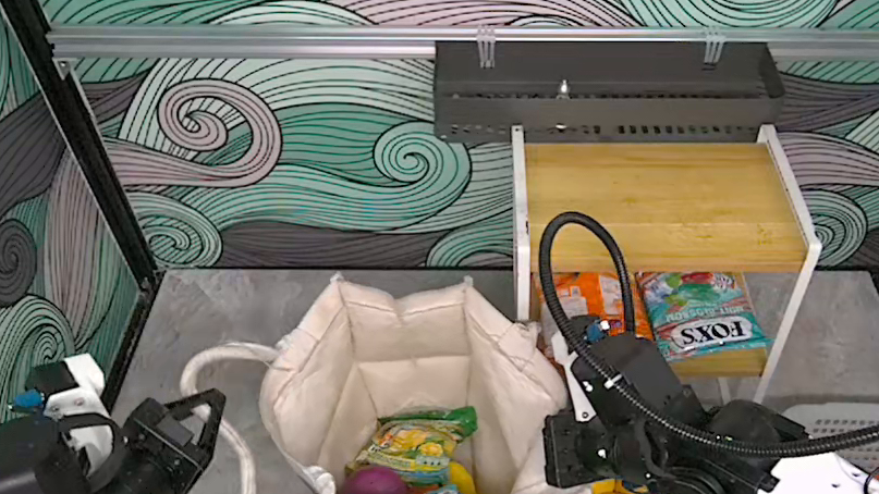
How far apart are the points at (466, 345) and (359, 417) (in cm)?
21.1
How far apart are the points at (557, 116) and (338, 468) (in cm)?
48.0
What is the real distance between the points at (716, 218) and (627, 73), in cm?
25.6
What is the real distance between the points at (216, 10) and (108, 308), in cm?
47.5
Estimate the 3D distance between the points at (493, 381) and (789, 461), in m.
0.366
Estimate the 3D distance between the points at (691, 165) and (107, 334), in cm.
85.8
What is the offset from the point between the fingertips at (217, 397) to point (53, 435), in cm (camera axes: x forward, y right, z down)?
-19.2, -3.9, 1.0
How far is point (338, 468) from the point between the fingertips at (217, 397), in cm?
25.1
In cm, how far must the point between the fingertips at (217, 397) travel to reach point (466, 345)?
27.2
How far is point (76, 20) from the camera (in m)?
0.961
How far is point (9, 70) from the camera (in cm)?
93.7
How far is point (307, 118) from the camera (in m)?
1.077
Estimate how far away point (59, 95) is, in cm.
100.2
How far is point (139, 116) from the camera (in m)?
1.068
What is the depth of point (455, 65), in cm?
97.4
